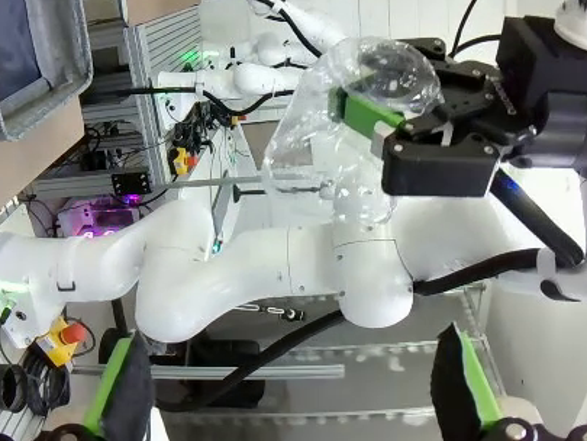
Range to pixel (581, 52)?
0.25m

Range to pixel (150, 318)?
0.74m

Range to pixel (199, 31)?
2.51m

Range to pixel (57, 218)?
2.41m

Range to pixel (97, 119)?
1.82m

